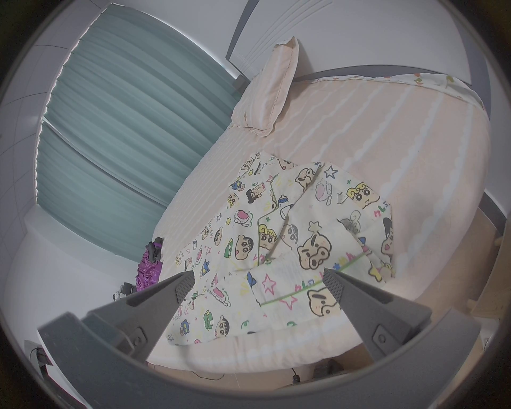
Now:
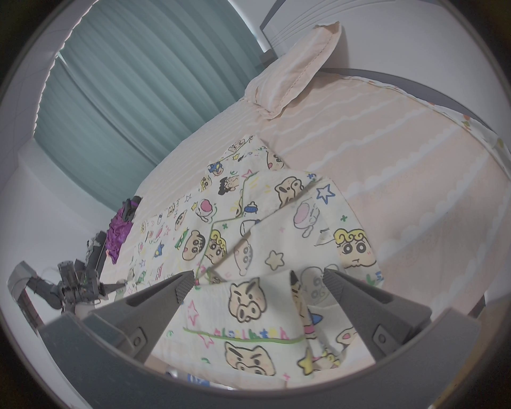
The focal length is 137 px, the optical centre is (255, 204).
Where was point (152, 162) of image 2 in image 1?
[161, 205]
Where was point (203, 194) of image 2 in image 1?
[234, 208]
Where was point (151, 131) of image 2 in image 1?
[154, 176]
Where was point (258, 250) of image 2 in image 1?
[300, 225]
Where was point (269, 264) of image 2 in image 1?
[311, 230]
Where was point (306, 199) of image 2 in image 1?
[319, 181]
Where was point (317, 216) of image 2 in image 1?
[331, 188]
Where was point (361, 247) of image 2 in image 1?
[366, 192]
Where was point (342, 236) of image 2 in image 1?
[352, 192]
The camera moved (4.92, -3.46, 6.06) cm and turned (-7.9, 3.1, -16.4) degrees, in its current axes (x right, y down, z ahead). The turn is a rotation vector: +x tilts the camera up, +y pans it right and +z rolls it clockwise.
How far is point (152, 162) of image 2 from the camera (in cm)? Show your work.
Match in image 1: (161, 205)
Lens distortion: too large to triangulate
Estimated depth ≈ 147.3 cm
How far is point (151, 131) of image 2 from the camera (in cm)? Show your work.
Match in image 1: (154, 176)
Lens distortion: too large to triangulate
Estimated depth ≈ 122.3 cm
